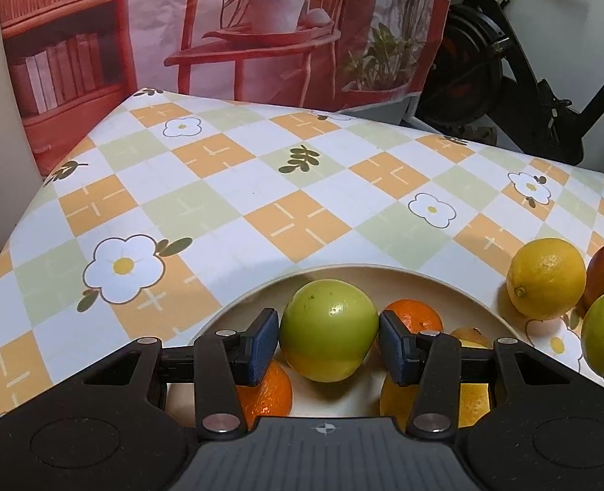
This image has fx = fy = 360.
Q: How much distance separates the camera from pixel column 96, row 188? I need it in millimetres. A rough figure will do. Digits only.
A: 251
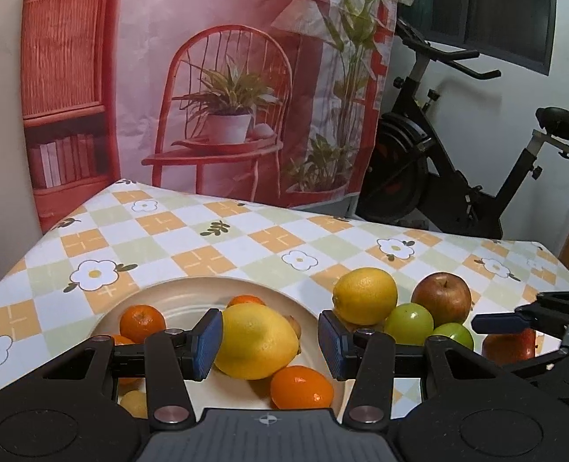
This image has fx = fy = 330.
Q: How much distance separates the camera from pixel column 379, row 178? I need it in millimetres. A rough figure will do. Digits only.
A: 1424
